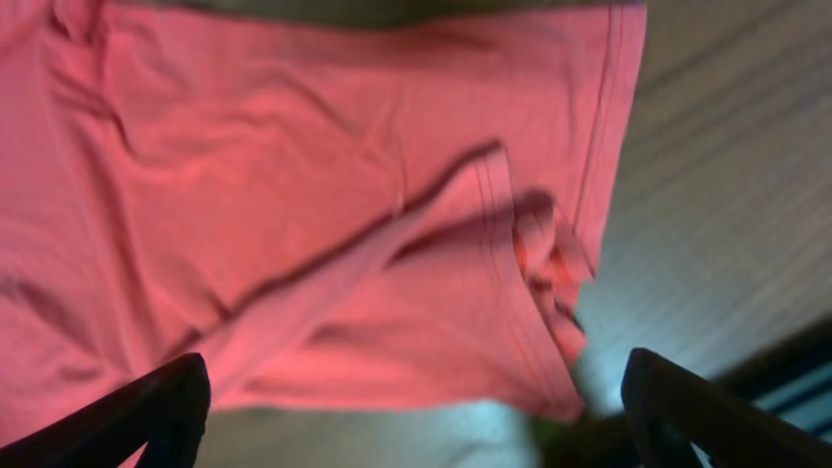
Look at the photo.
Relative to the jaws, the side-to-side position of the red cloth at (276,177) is 9.6 centimeters to the left.
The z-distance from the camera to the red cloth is 29.2 centimeters.
